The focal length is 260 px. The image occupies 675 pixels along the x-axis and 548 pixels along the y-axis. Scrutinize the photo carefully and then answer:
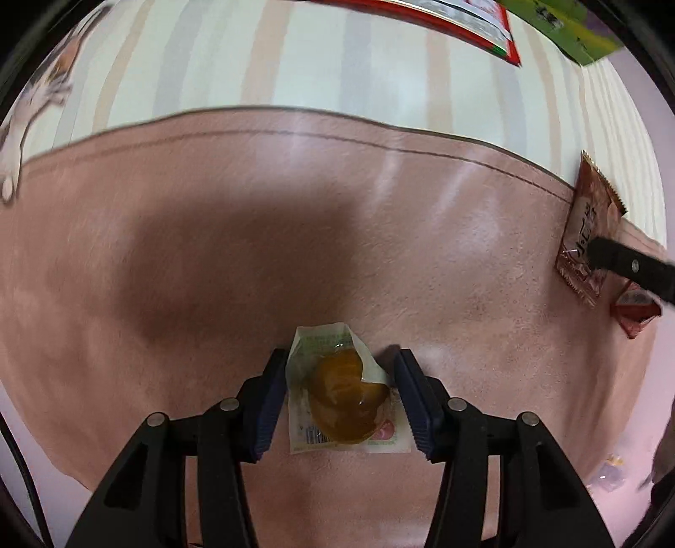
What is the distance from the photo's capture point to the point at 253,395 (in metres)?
0.07

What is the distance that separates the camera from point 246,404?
69 mm

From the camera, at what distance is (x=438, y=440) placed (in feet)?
0.19

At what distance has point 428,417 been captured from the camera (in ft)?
0.22

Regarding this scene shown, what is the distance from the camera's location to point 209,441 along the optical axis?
0.05m

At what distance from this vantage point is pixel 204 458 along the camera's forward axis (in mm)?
43

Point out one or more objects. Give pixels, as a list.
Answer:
- orange-brown snack [342, 388]
- pink blanket [253, 211]

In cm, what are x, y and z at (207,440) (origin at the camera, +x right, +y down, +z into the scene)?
(-3.4, 4.0, 5.0)

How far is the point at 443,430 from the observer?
6.1 centimetres

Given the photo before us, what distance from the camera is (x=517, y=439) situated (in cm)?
4.8
